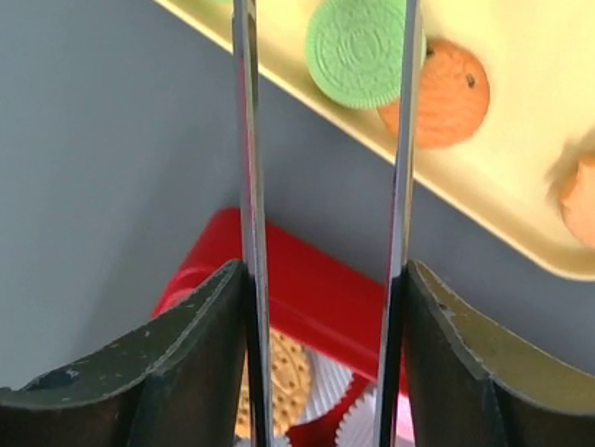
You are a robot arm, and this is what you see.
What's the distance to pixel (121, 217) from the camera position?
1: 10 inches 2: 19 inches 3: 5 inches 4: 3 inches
1
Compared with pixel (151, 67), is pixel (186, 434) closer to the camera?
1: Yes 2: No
1
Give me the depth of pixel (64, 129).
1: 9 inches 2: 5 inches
1
